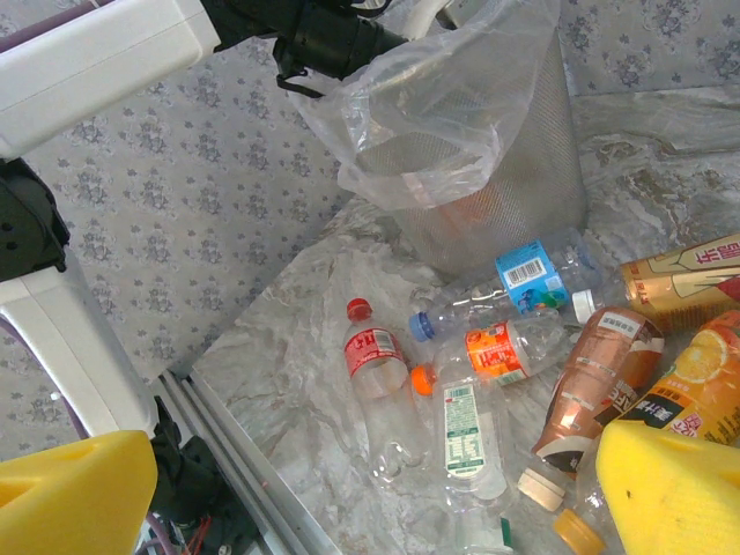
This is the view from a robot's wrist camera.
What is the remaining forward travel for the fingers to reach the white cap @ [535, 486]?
The white cap @ [535, 486]: 0.169 m.
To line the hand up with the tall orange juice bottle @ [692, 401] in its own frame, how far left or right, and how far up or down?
Shift 0.212 m right and 0.129 m down.
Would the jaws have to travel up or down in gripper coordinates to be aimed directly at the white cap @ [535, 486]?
It's down.
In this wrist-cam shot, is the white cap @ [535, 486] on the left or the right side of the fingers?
I'd say right.
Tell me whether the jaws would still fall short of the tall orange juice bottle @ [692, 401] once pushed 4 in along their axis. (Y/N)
Y
